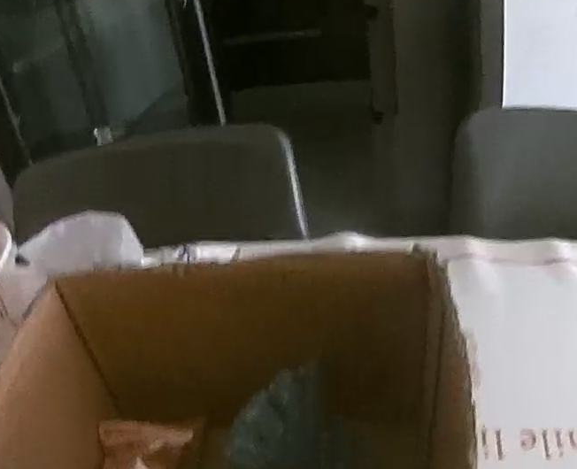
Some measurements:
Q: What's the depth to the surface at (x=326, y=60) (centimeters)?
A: 310.1 centimeters
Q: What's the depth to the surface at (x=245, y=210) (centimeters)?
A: 60.0 centimeters
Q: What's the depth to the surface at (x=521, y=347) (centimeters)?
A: 42.1 centimeters
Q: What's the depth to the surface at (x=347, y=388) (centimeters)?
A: 33.9 centimeters
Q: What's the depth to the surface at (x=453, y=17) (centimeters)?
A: 139.2 centimeters
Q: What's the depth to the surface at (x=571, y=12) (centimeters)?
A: 111.1 centimeters
